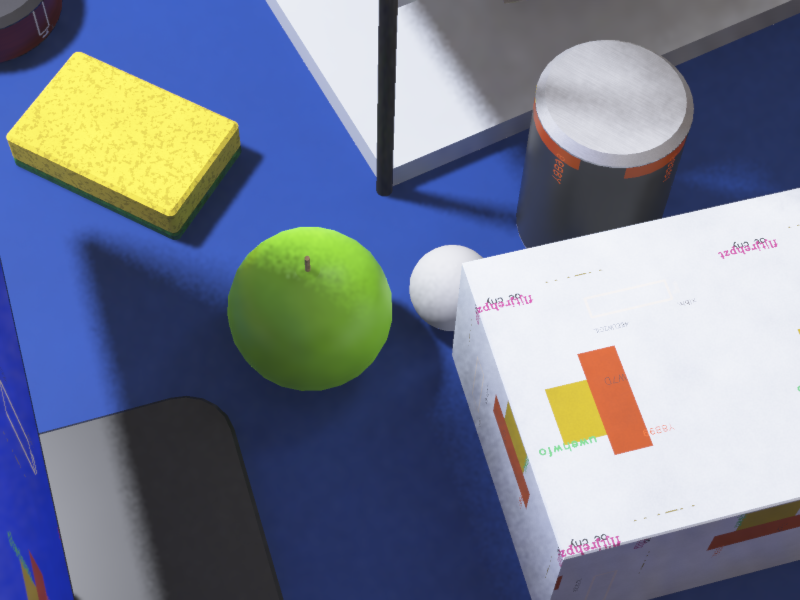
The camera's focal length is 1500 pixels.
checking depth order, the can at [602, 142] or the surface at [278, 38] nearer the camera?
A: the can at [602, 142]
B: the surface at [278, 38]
A
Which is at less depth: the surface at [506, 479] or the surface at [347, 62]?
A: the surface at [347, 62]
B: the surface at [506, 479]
B
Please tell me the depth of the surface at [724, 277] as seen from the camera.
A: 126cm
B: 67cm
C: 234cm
B
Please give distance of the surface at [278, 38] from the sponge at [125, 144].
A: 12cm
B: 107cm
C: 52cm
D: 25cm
A
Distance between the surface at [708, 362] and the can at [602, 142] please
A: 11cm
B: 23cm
A
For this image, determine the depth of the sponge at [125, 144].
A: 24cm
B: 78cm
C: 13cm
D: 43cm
B
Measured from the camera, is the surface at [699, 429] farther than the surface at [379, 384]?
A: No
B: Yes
A
